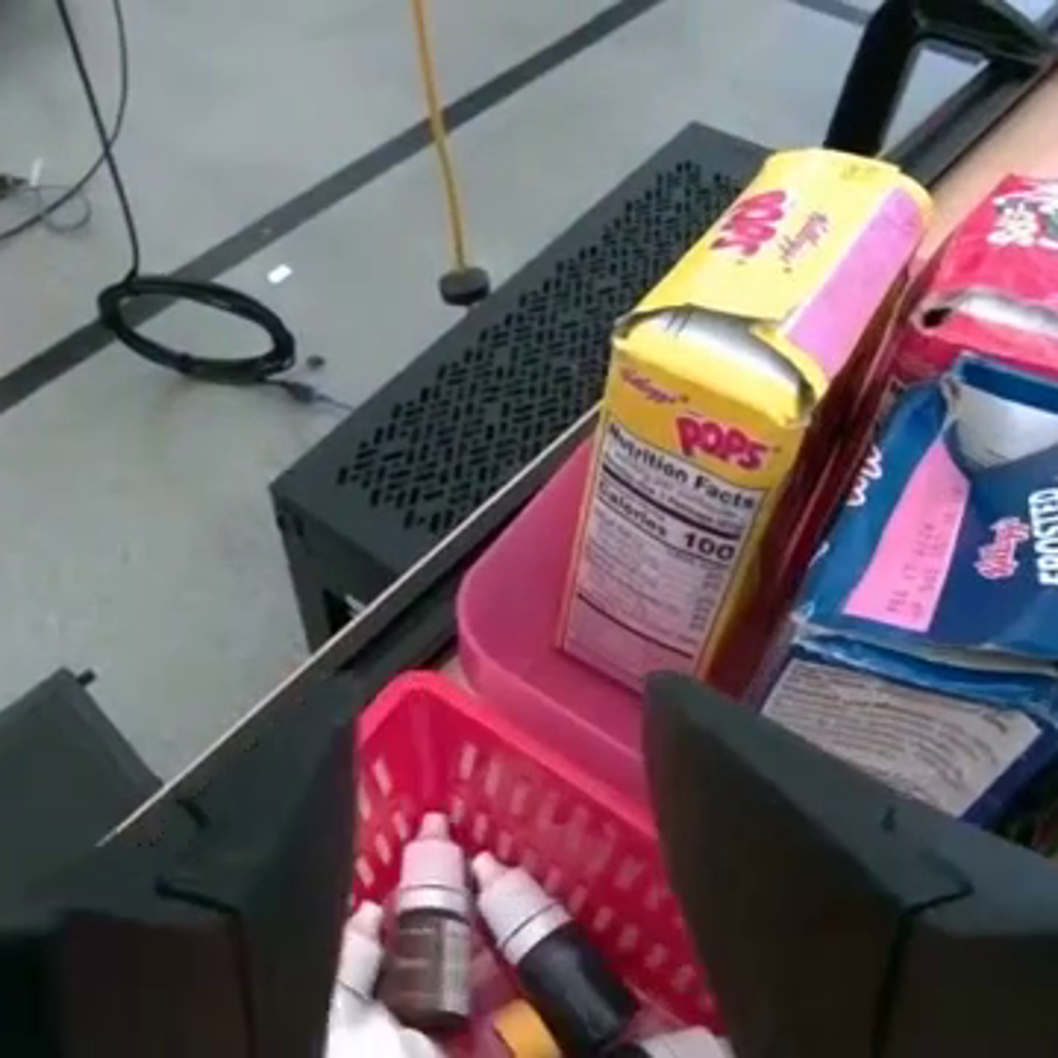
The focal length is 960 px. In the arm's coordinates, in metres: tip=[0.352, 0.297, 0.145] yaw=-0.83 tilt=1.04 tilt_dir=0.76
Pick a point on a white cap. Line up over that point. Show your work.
White cap: pixel (436, 856)
Spot straight below the gripper: (471, 995)
Error right in the picture ≈ -0.008 m
Error up in the picture ≈ 0.030 m
Picture right, in the arm's axes = (cos(yaw), sin(yaw)) = (cos(-0.83), sin(-0.83)) = (0.675, -0.738)
Picture up, in the arm's axes = (-sin(yaw), cos(yaw)) = (0.738, 0.675)
Move = error right × picture right + error up × picture up = -0.008 × (0.675, -0.738) + 0.030 × (0.738, 0.675) = (0.017, 0.026) m
Target = tip + move = (0.352, 0.297) + (0.017, 0.026) = (0.369, 0.323) m
Distance to move = √(0.017² + 0.026²) = 0.031 m
Already lined up (within 0.02 m)? 0.031 ≥ 0.02, so no
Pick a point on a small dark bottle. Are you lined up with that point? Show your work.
Small dark bottle: pixel (580, 997)
Spot straight below the gripper: (471, 995)
Error right in the picture ≈ 0.023 m
Error up in the picture ≈ -0.002 m
Picture right, in the arm's axes = (cos(yaw), sin(yaw)) = (cos(-0.83), sin(-0.83)) = (0.675, -0.738)
Picture up, in the arm's axes = (-sin(yaw), cos(yaw)) = (0.738, 0.675)
Move = error right × picture right + error up × picture up = 0.023 × (0.675, -0.738) + (-0.002) × (0.738, 0.675) = (0.014, -0.018) m
Target = tip + move = (0.352, 0.297) + (0.014, -0.018) = (0.366, 0.279) m
Distance to move = √(0.014² + (-0.018)²) = 0.023 m
Lined up (within 0.02 m)? 0.023 ≥ 0.02, so no
